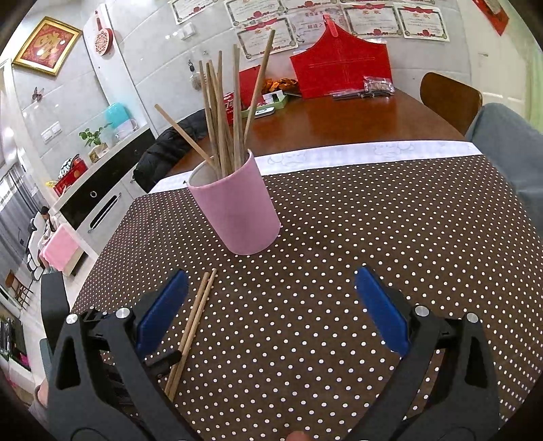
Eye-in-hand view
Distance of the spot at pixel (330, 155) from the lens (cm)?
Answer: Roughly 36.6 cm.
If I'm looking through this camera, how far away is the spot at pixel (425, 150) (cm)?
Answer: Its depth is about 29.3 cm.
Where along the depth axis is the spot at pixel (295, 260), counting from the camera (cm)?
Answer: I'd say 22.9 cm.
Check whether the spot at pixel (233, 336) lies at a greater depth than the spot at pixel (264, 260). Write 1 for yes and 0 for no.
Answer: 0
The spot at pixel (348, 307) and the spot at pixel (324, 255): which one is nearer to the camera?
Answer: That would be the spot at pixel (348, 307).
